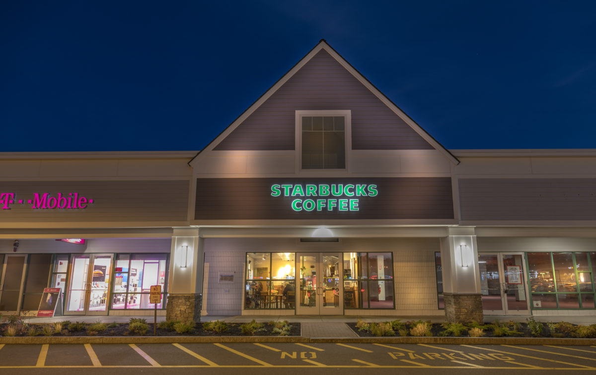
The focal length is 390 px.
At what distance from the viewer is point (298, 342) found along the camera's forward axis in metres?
11.2

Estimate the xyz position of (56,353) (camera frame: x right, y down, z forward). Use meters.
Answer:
(-6.20, 4.26, 9.96)

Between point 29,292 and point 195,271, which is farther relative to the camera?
point 29,292

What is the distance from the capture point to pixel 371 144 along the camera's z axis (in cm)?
1480

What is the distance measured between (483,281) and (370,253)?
4996 mm

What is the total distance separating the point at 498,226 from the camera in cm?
1419

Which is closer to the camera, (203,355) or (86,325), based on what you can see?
(203,355)

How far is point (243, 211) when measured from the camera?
14.3m

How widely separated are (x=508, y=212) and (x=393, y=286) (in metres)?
5.56

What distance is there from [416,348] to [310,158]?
24.8 ft

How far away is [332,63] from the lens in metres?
15.7

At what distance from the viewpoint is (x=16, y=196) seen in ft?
48.9

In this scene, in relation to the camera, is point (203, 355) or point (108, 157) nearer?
point (203, 355)

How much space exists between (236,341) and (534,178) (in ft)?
39.5

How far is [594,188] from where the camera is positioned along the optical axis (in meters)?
14.4

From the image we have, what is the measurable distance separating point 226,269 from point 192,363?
8224 mm

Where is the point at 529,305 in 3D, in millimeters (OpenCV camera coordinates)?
(9909, 5034, 16578)

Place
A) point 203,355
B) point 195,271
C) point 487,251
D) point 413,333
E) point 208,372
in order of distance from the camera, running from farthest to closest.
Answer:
point 487,251 → point 195,271 → point 413,333 → point 203,355 → point 208,372

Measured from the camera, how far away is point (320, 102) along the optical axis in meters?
15.3

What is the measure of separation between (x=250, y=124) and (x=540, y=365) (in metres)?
11.6

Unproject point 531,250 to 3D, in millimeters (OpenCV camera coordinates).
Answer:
(10217, 2764, 16984)

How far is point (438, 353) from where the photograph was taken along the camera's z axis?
9945 millimetres

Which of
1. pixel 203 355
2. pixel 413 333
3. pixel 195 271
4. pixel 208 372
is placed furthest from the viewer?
pixel 195 271
